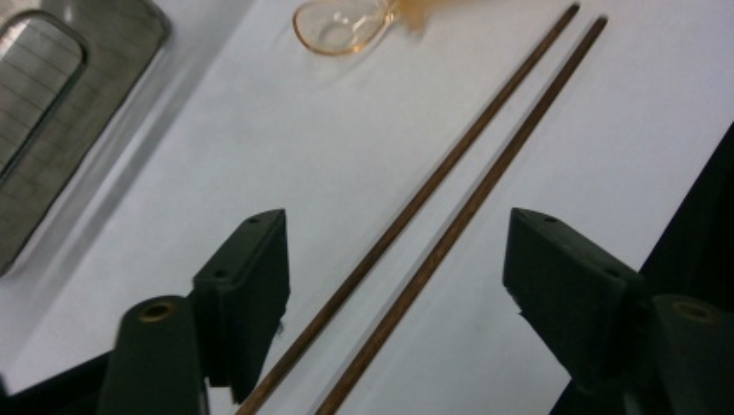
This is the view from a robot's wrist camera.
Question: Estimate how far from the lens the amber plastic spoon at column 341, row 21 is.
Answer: 18.0 cm.

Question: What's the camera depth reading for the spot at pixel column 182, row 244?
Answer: 17.4 cm.

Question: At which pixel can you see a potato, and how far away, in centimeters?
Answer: Not visible.

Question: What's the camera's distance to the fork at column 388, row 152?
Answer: Fork not visible.

